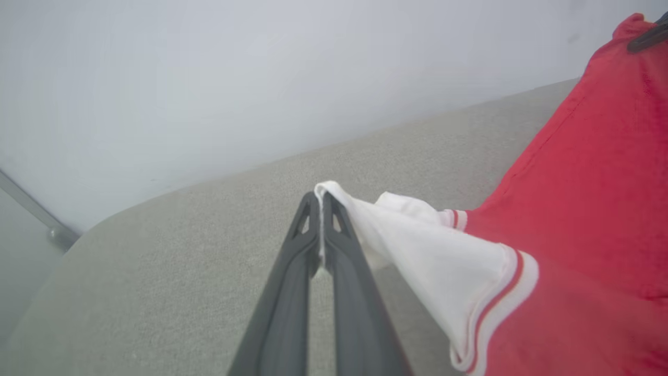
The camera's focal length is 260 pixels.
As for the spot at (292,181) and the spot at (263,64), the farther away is the spot at (263,64).
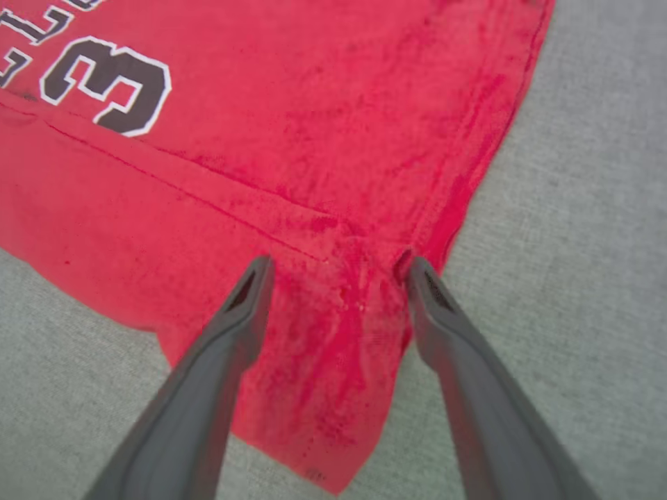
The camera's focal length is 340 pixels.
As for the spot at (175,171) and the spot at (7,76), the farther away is the spot at (7,76).
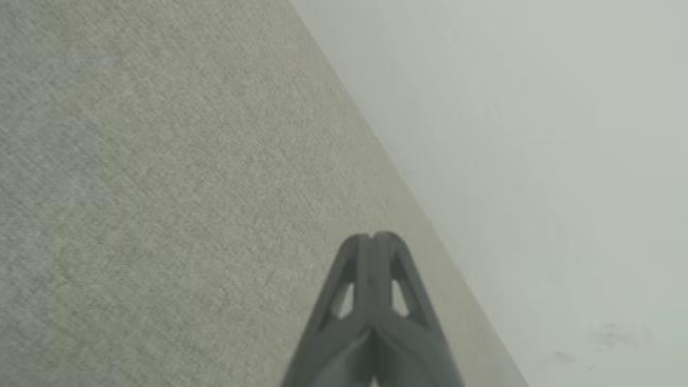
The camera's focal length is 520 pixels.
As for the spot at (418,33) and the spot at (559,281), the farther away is the spot at (559,281).
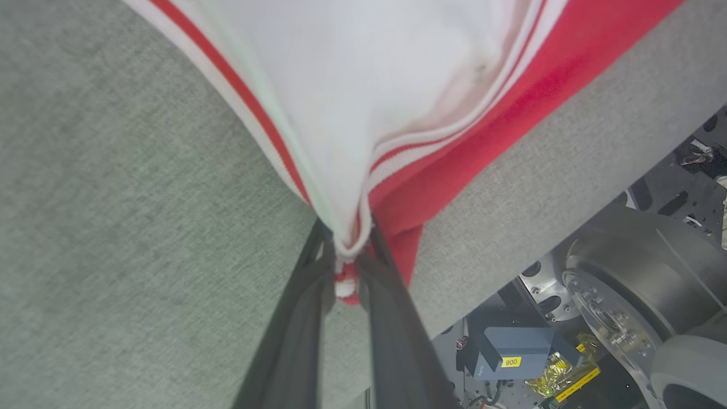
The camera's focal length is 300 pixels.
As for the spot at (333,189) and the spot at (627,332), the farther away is the spot at (627,332).
